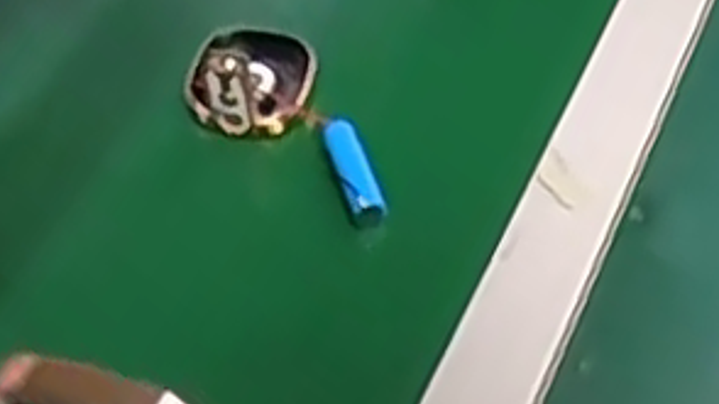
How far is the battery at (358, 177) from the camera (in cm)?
59.0
